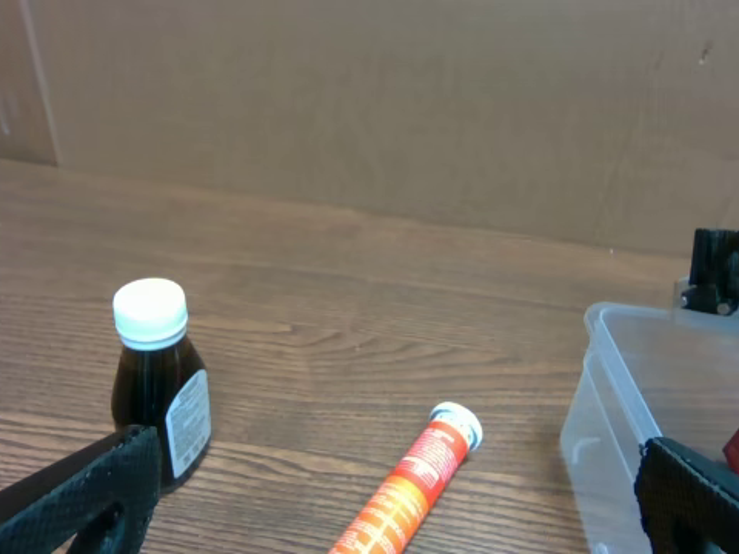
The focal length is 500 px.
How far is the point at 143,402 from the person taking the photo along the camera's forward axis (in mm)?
234

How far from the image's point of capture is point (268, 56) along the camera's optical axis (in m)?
0.543

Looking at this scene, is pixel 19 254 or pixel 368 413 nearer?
pixel 368 413

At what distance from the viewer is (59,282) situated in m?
0.422

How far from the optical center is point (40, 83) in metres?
0.588

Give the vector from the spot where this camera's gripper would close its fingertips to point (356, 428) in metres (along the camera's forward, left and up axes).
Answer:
(0.221, 0.012, -0.062)

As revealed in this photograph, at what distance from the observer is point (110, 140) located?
61.0 centimetres

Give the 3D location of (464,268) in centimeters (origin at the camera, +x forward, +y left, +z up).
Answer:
(51.7, -9.9, 0.9)

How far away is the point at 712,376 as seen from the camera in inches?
11.67

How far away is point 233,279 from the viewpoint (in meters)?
0.453

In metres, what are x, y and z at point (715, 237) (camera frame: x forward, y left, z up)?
(0.225, -0.162, 0.018)

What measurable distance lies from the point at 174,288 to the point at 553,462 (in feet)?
0.799

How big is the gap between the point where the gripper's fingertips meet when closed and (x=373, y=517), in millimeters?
156

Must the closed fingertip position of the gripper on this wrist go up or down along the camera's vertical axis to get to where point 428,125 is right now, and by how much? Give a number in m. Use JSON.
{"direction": "up", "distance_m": 0.204}

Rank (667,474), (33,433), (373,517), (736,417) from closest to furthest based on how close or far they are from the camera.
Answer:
(667,474) → (373,517) → (33,433) → (736,417)

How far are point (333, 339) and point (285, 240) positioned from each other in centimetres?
17.2

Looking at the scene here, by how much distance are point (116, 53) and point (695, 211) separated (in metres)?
0.687

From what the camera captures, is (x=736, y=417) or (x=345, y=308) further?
(x=345, y=308)

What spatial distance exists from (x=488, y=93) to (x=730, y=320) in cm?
38.0

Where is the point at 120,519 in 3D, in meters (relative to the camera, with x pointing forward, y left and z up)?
(0.086, 0.042, -0.041)

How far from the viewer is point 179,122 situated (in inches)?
23.22

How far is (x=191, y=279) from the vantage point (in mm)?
446

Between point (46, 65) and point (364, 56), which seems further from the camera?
point (46, 65)

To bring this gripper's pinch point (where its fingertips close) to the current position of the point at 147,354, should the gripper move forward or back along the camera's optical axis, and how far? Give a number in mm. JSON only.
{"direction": "forward", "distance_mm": 132}

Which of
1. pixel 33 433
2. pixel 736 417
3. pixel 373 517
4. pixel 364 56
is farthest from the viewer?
pixel 364 56

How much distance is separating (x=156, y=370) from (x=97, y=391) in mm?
120

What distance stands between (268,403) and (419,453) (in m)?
0.110
